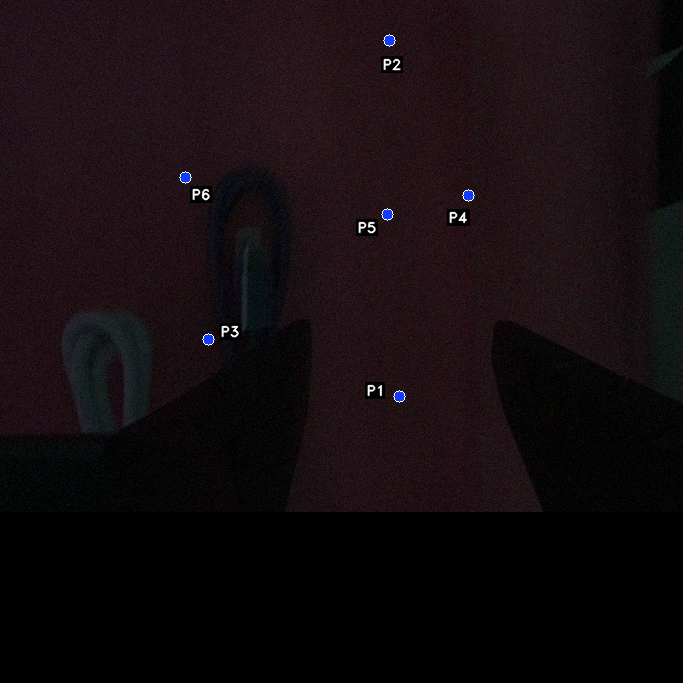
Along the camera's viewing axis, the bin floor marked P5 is 17.1 cm out.
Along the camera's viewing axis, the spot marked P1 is 17.9 cm out.
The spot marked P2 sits 16.5 cm from the camera.
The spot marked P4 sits 18.2 cm from the camera.
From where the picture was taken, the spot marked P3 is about 15.1 cm away.
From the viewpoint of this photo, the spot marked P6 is 14.4 cm away.
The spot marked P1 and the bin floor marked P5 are 7.1 cm apart.
